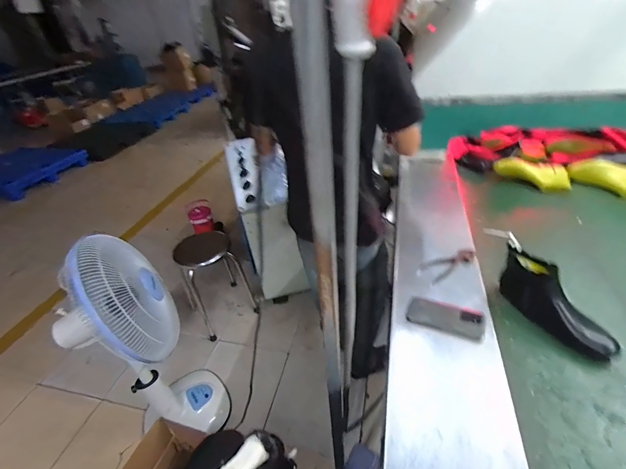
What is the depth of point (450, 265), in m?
0.92
